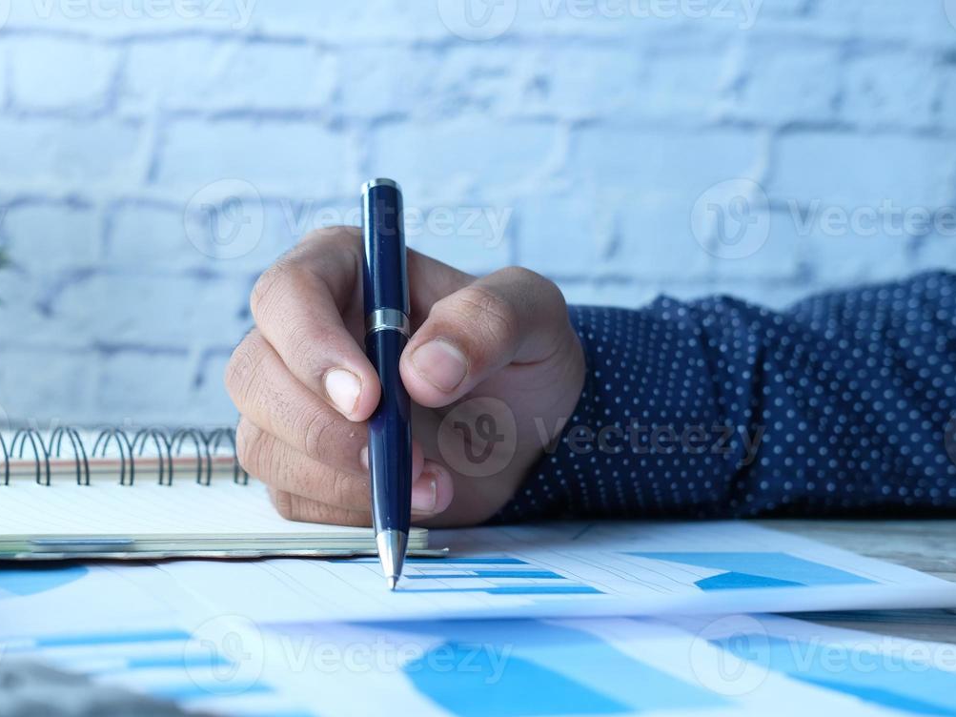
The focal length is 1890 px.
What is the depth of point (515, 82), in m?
1.002
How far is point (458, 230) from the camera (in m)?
1.017
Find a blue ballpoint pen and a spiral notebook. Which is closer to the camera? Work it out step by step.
Blue ballpoint pen: pixel (388, 372), depth ≈ 55.4 cm
Spiral notebook: pixel (71, 495), depth ≈ 61.9 cm
Comparison: 55.4 < 61.9
Closer to the camera: blue ballpoint pen
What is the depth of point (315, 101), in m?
0.985
